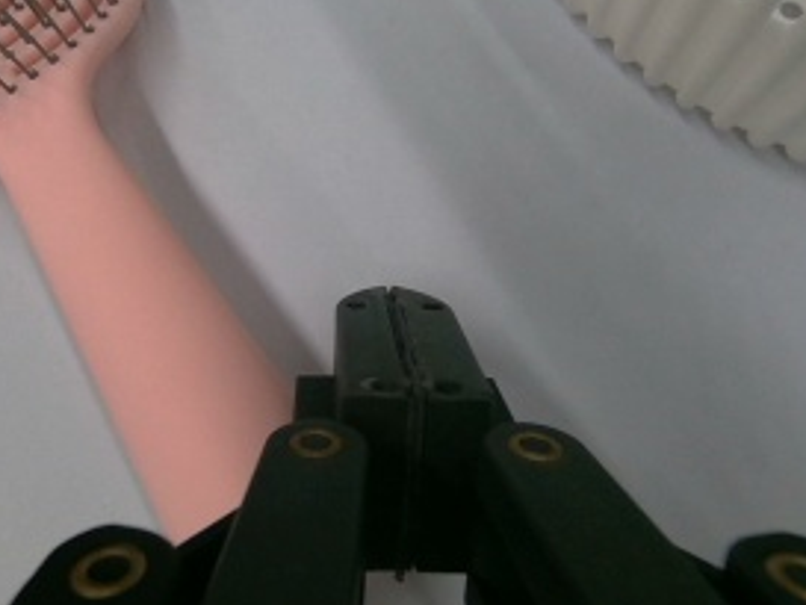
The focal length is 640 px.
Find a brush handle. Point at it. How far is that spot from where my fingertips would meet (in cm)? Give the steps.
Where the fingertips would meet: at (374, 329), depth: about 11.2 cm
Brush handle: at (193, 388), depth: about 8.8 cm
Ahead = object depth - fingertip depth = 8.8 - 11.2 = -2.4 cm
Right of the fingertips: about -2.7 cm
Down from the fingertips: about 0.7 cm
Straight-line distance = sqrt(ahead^2 + right^2 + down^2) = sqrt((-2.4)^2 + (-2.7)^2 + 0.7^2) = 3.7 cm
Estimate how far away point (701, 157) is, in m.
0.12
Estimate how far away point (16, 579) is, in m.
0.12
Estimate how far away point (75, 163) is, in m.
0.11
